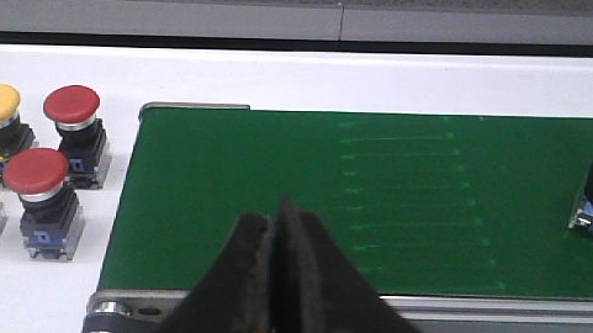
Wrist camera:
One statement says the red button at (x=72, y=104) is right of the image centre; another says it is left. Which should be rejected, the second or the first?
the first
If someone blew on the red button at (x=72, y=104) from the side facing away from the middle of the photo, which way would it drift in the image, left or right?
right
